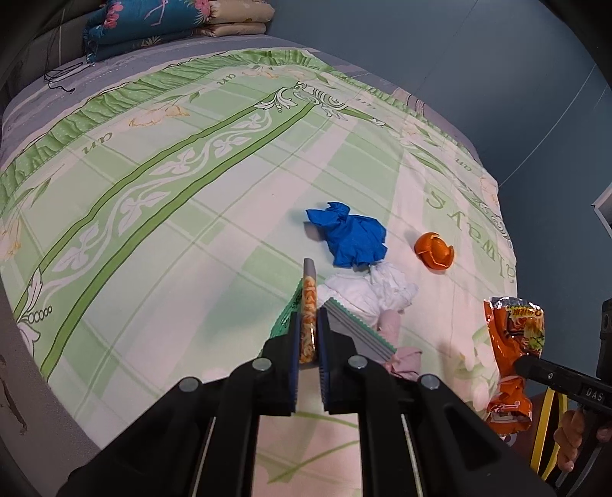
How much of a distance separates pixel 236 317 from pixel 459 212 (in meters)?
0.487

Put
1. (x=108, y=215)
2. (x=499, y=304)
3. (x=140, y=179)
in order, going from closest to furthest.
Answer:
(x=499, y=304)
(x=108, y=215)
(x=140, y=179)

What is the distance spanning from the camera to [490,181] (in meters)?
0.599

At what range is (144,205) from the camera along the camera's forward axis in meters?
0.216

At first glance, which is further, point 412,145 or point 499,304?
point 412,145

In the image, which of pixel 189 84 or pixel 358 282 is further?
pixel 189 84

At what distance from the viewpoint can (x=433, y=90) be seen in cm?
106.0

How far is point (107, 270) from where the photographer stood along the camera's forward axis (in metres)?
0.165

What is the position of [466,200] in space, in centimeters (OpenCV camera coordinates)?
(40.1, -14.8, 47.4)

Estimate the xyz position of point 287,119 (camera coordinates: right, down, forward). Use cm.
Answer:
(-3.7, -27.3, 39.9)

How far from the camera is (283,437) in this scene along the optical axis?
149 millimetres

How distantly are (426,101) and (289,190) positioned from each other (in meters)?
1.507

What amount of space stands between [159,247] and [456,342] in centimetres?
37.4

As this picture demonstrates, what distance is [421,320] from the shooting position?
257mm

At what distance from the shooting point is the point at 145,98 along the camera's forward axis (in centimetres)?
33.0

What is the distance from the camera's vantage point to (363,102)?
0.597m

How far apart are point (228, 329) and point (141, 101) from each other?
0.505 meters

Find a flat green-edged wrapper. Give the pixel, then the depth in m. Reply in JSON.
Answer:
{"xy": [309, 306], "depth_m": 0.119}
